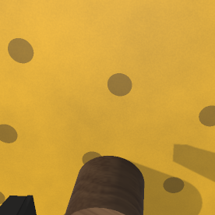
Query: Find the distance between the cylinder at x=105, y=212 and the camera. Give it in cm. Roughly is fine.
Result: Roughly 15 cm from the viewpoint.
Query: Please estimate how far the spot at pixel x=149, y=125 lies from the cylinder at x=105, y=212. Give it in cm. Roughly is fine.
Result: Roughly 5 cm in a straight line.
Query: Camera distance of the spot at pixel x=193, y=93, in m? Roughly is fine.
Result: 0.16 m from the camera.
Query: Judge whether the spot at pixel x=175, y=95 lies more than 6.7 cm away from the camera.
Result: Yep.
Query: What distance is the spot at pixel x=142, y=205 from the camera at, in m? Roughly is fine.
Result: It's roughly 0.17 m from the lens.
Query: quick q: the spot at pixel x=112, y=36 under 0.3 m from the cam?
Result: Yep.
